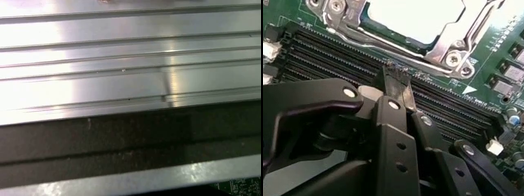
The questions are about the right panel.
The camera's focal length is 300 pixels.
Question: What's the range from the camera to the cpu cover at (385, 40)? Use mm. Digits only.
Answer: 162

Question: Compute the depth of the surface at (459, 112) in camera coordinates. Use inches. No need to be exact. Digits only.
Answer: 7

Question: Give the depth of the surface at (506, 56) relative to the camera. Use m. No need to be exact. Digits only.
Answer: 0.17

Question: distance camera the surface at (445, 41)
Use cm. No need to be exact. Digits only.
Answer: 16

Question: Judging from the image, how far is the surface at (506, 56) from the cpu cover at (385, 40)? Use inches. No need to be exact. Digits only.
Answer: 3

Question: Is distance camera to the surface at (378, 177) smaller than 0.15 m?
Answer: Yes

